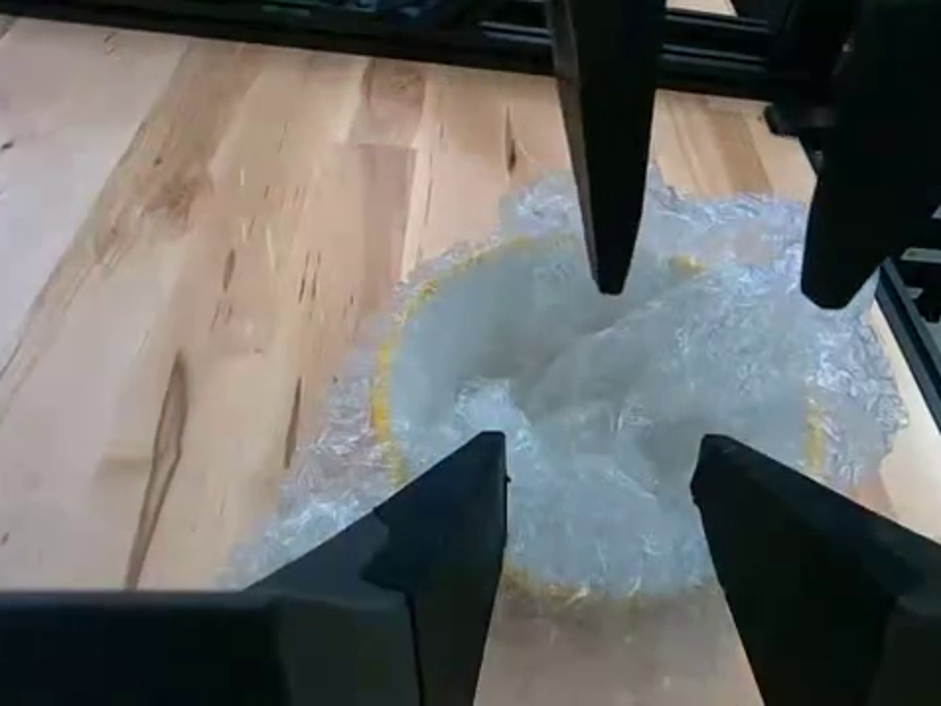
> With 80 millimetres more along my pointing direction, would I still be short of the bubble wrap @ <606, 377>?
No.
